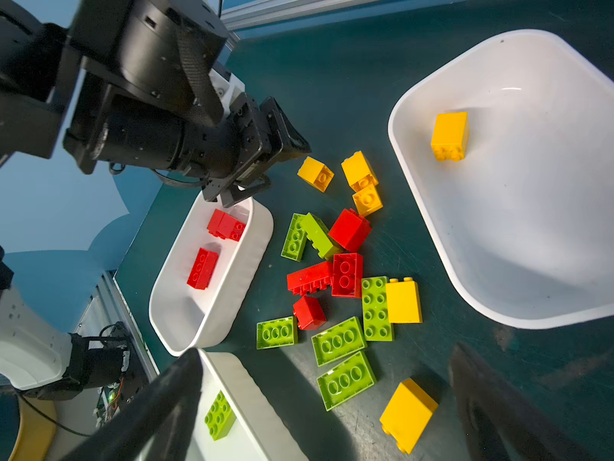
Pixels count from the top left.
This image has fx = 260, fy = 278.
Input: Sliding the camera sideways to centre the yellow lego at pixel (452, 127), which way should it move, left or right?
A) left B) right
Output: B) right
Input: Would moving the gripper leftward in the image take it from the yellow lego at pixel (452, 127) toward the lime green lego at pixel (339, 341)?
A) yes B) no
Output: A) yes
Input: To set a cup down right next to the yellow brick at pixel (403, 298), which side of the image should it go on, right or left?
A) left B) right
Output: B) right
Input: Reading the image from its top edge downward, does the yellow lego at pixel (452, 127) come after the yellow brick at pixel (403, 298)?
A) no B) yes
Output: A) no
